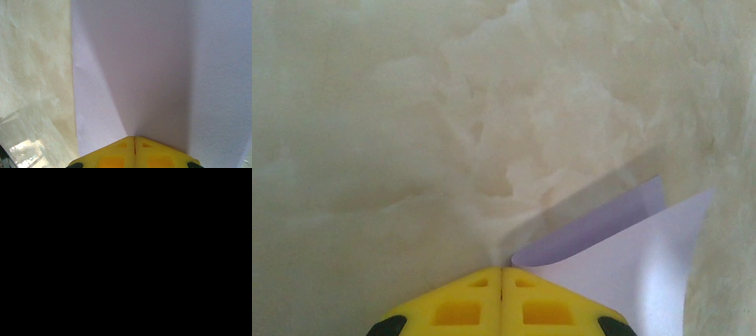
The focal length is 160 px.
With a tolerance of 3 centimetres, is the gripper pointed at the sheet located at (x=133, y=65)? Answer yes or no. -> no
